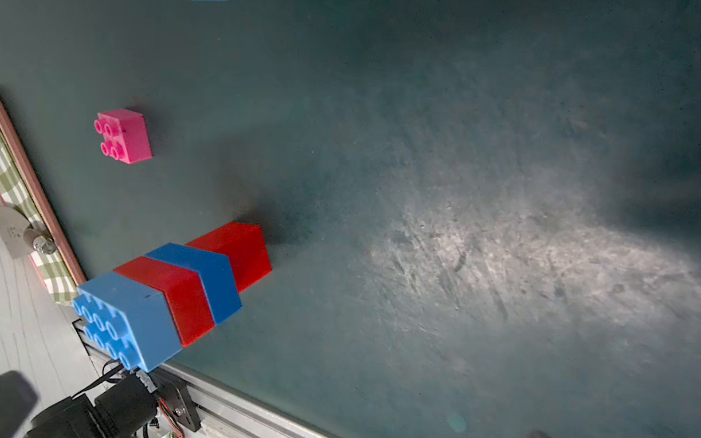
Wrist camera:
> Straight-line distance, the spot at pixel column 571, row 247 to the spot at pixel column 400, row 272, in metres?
0.073m
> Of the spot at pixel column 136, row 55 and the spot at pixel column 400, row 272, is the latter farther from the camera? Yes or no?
no
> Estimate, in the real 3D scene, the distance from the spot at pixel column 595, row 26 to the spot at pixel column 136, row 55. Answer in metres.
0.268m
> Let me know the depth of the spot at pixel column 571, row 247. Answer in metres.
0.146m
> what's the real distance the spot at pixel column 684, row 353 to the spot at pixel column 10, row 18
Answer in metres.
0.564m
